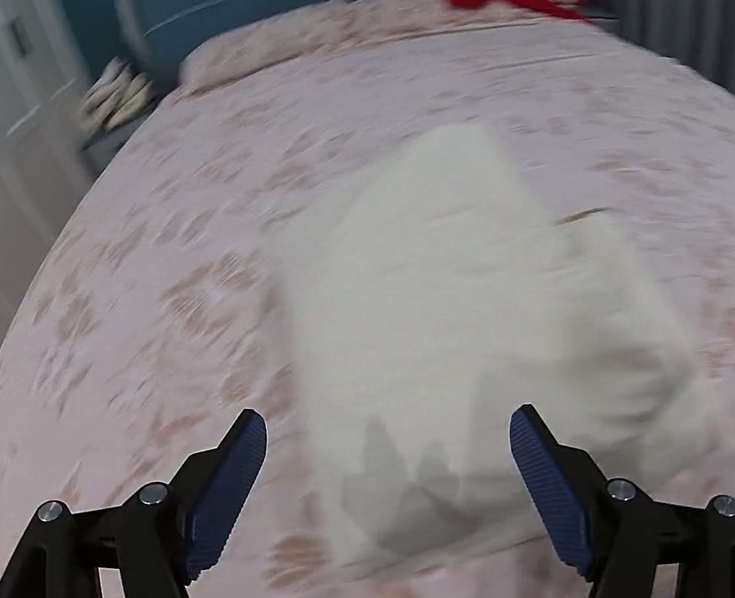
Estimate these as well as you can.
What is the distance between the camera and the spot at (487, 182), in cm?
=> roughly 24.9 cm
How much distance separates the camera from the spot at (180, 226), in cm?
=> roughly 59.7 cm
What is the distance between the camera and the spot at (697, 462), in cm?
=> roughly 21.0 cm
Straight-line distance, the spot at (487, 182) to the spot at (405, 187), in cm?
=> roughly 5.7 cm
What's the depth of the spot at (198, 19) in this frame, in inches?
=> roughly 51.3 in
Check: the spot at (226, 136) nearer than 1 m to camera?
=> yes
